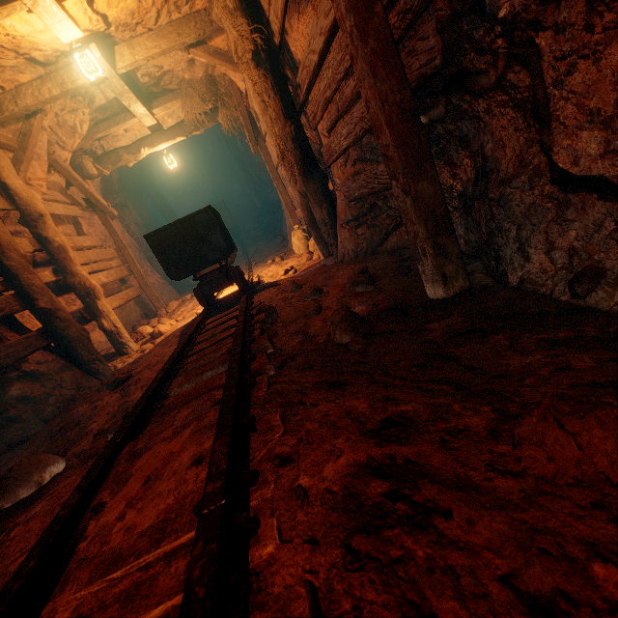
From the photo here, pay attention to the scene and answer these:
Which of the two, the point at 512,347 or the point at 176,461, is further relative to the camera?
the point at 512,347

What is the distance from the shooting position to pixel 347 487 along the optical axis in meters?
0.96

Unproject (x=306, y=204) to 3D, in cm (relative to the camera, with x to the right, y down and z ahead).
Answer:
(-4, -186, 549)

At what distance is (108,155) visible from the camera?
722cm

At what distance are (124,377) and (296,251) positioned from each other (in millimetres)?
5106

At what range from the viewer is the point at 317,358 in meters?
2.30

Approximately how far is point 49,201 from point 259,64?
4.95 metres

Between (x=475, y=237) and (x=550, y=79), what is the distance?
4.33 feet

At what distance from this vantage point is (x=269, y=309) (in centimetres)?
353

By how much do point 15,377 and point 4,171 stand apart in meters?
3.25

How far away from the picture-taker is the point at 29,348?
12.7 ft

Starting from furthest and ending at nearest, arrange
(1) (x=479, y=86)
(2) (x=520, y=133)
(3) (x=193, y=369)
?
(3) (x=193, y=369) > (1) (x=479, y=86) > (2) (x=520, y=133)

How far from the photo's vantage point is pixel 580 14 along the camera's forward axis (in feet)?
4.11

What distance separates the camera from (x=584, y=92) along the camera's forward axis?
134cm

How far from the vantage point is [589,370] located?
1.14 metres

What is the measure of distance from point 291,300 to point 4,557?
301cm

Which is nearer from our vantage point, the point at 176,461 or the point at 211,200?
the point at 176,461

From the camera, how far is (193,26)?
4.94m

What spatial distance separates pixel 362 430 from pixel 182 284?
1122 cm

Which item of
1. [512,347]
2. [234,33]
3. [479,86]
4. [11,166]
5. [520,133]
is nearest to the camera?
[512,347]

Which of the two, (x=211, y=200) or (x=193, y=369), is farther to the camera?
(x=211, y=200)

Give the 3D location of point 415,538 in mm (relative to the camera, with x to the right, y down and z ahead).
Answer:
(267, 574, 773)

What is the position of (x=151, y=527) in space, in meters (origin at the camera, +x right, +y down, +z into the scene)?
(-0.56, 0.78, 1.10)
